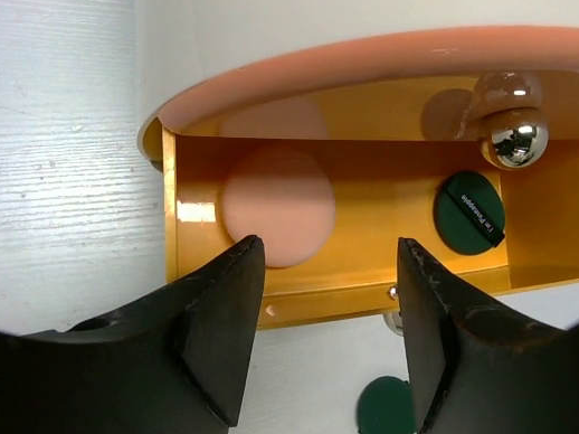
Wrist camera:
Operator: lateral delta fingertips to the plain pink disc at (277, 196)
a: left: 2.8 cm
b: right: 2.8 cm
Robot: a: left: 2.8 cm
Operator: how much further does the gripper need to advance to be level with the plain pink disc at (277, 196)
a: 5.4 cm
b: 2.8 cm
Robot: a: 5.4 cm
